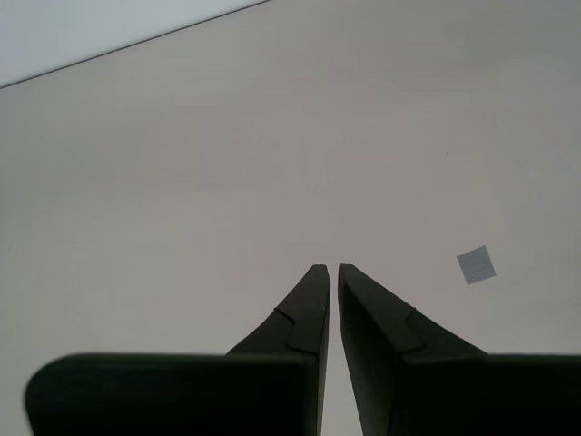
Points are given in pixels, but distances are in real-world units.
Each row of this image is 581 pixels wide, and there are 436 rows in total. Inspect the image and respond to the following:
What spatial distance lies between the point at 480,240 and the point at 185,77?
30.4 cm

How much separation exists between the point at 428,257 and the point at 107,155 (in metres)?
0.31

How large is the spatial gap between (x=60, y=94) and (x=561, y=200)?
0.47 metres

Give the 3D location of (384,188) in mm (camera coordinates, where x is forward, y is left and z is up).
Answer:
(299, -78, 26)

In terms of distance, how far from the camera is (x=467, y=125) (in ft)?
0.98

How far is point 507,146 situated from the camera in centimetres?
29.0

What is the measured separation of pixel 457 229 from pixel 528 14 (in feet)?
0.65

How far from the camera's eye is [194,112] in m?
0.34

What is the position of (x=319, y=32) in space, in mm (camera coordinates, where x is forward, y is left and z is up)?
(332, -25, 176)

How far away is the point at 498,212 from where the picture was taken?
0.926 feet

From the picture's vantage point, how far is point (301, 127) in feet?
1.04

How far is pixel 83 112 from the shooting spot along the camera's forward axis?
1.153ft

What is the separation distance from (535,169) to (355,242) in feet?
0.51

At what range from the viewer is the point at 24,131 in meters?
0.36

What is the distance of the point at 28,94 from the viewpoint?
1.187ft

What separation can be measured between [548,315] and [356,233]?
6.12 inches

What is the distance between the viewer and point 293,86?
0.33 meters

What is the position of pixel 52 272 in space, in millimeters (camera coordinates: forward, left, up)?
(331, 227, -51)
